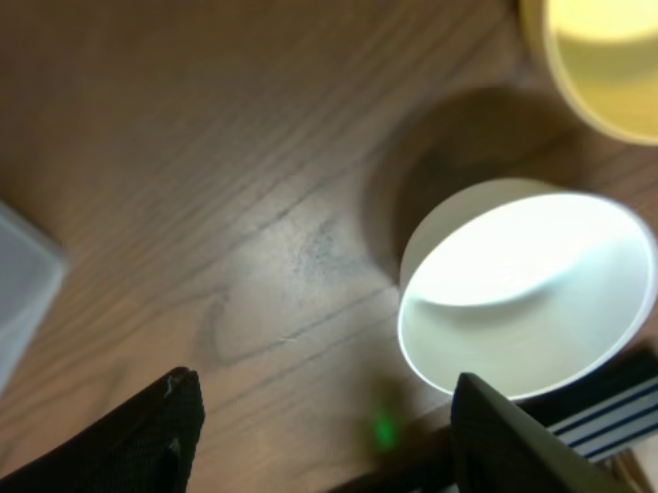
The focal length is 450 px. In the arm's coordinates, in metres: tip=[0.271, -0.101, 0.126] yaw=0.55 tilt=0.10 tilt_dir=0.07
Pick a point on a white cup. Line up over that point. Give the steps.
White cup: at (531, 262)
Where the gripper would land: (296, 186)
Error right in the image ≈ 0.130 m
Error up in the image ≈ -0.047 m
Image right, in the arm's axes = (cos(yaw), sin(yaw)) = (cos(0.55), sin(0.55)) = (0.853, 0.523)
Image up, in the arm's axes = (-sin(yaw), cos(yaw)) = (-0.523, 0.853)
Move = error right · image right + error up · image up = 0.130 · (0.853, 0.523) + (-0.047) · (-0.523, 0.853) = (0.135, 0.028) m
Goal = tip + move = (0.271, -0.101) + (0.135, 0.028) = (0.406, -0.073) m
Length of the move = √(0.135² + 0.028²) = 0.138 m
Lined up before the move (within 0.02 m)? 0.138 ≥ 0.02, so no
